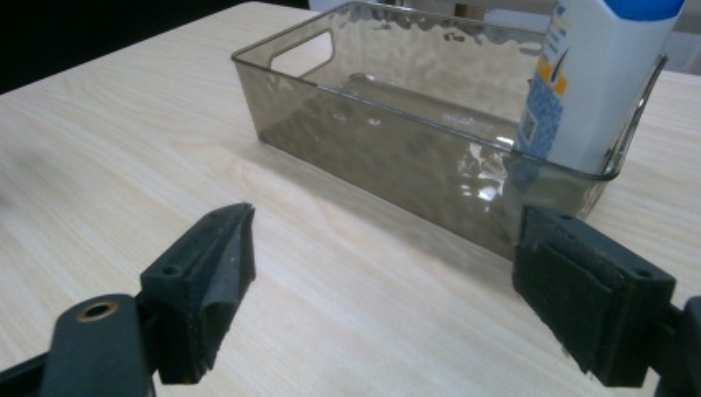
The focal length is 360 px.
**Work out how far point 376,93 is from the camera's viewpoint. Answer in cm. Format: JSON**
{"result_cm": 37.0}

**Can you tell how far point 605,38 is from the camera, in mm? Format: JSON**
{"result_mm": 129}

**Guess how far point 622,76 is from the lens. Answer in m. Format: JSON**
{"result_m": 0.132}

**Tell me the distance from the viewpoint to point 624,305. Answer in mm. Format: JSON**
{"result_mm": 65}

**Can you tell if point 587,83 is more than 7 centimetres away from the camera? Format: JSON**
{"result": true}

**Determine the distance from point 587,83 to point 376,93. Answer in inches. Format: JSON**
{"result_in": 9.7}

